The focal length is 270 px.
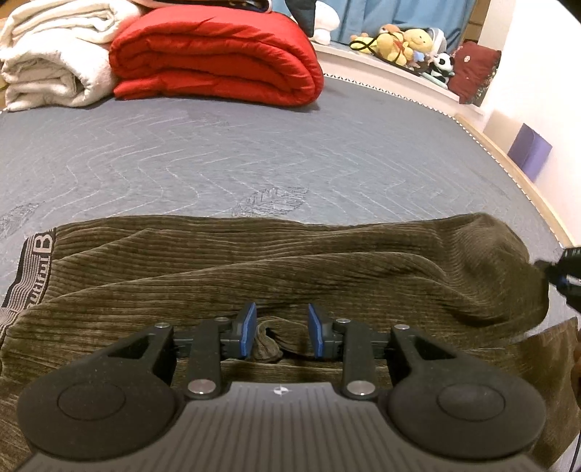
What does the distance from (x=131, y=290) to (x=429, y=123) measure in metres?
1.137

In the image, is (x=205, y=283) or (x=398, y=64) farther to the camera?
(x=398, y=64)

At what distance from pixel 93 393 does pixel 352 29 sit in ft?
6.507

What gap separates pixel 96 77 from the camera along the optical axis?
0.497 meters

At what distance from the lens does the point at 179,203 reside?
35.3 centimetres

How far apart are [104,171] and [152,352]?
0.425m

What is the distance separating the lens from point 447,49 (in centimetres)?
115.3

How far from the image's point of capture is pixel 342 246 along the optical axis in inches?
11.90

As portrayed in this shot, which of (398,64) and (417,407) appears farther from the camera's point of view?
(398,64)

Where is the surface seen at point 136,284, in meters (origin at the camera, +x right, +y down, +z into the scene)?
(-0.116, 0.033, 0.189)

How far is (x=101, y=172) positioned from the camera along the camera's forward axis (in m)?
0.370

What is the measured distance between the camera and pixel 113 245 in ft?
0.823

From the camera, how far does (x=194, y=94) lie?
2.160 feet

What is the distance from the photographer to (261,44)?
0.509 meters

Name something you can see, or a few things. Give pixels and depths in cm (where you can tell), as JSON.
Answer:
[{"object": "dark red cushion", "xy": [474, 69], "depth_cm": 91.7}, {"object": "folded red quilt", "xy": [218, 55], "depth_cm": 53.5}, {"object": "grey mattress", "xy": [254, 153], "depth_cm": 47.7}, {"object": "purple box", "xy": [528, 151]}, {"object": "white blanket", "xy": [55, 55]}, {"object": "lettered waistband", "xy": [36, 269]}]

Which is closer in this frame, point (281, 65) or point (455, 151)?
point (281, 65)

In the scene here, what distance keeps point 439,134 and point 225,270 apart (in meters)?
0.985

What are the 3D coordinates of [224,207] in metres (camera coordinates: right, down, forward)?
(-0.081, -0.048, 0.363)
